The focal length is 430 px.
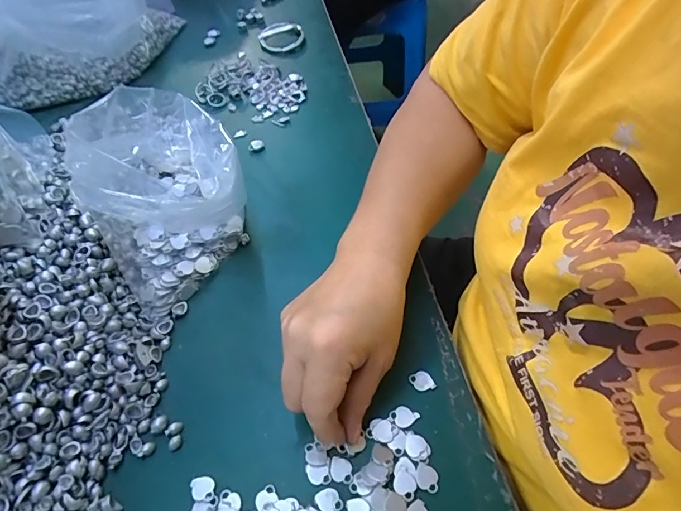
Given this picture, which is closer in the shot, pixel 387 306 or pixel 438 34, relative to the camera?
pixel 387 306

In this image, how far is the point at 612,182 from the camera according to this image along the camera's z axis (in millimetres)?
188

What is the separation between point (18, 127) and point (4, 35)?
0.337ft

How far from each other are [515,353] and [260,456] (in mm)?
170

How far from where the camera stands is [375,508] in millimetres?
253

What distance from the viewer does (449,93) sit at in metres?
0.317

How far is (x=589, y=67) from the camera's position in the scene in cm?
18.9

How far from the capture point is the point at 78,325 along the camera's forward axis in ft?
1.011

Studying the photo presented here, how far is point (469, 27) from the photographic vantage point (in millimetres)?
302

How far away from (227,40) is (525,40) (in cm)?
42.3

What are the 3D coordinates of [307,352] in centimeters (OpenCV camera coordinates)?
(-1.8, 5.5, 24.2)

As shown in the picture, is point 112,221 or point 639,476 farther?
point 112,221

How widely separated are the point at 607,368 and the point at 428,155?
0.605 feet

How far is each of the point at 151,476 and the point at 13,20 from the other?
46.3 centimetres

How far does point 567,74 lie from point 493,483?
23.4cm

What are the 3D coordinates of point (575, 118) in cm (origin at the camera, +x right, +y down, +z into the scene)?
(10.8, -6.3, 19.8)

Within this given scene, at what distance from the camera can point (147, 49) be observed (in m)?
0.518

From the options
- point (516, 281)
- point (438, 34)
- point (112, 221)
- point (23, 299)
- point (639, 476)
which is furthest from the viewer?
point (438, 34)

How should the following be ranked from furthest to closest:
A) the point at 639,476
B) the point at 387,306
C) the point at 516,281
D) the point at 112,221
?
1. the point at 112,221
2. the point at 387,306
3. the point at 516,281
4. the point at 639,476

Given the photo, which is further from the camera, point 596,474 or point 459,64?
point 459,64

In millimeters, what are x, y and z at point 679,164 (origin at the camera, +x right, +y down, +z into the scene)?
(126, -34, 159)

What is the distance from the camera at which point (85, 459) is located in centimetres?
26.8

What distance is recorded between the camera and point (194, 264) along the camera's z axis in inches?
13.70
